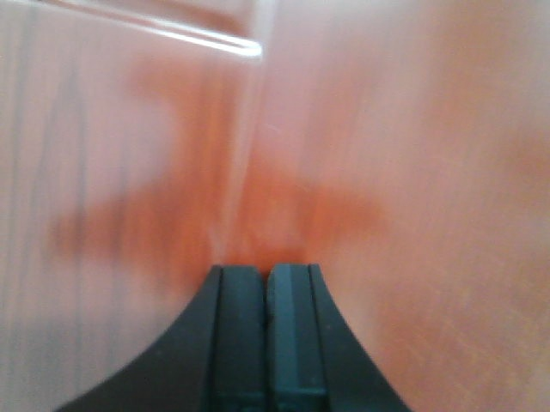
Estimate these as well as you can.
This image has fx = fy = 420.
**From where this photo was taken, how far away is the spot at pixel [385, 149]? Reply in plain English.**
The range from the camera to the spot at pixel [385, 149] is 122 millimeters.

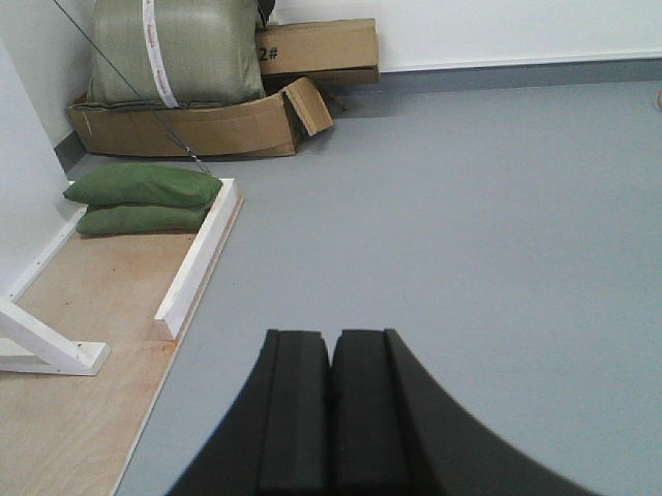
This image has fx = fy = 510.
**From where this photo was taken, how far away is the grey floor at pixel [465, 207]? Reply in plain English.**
The range from the camera to the grey floor at pixel [465, 207] is 1663 millimeters.

